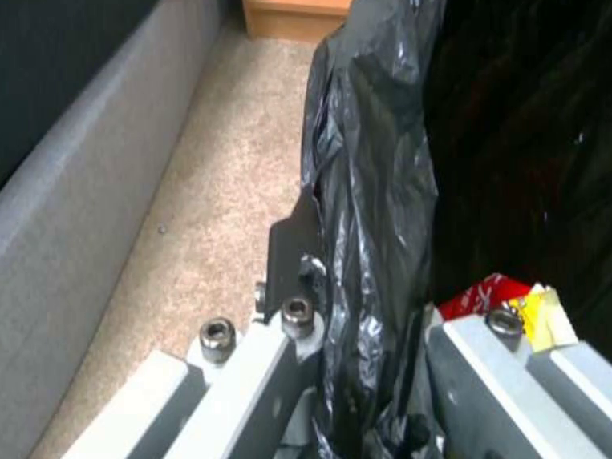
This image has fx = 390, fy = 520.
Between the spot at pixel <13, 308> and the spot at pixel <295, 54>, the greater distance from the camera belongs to the spot at pixel <295, 54>.
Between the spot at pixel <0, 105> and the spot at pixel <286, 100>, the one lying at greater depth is the spot at pixel <286, 100>.
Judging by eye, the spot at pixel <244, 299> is 0.480 meters from the camera.
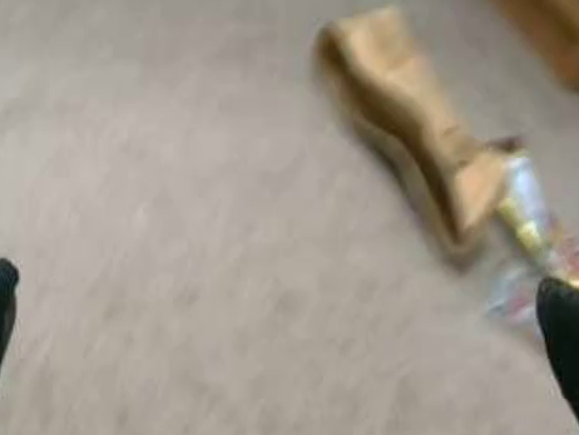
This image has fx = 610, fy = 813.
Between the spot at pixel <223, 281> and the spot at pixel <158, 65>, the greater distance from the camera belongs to the spot at pixel <158, 65>.
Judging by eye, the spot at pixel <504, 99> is 0.778 meters from the camera.
